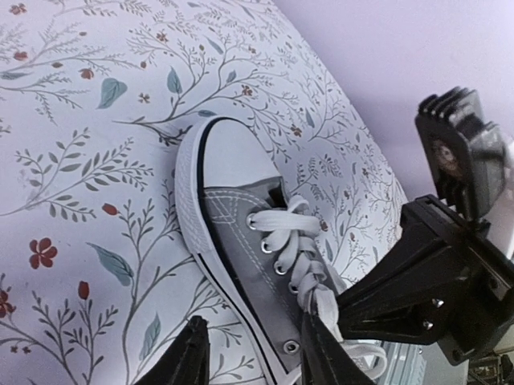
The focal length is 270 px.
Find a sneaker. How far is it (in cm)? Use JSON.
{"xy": [249, 234], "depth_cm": 15.1}
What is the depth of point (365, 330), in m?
0.127
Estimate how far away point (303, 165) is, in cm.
29.4
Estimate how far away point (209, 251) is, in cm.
15.4
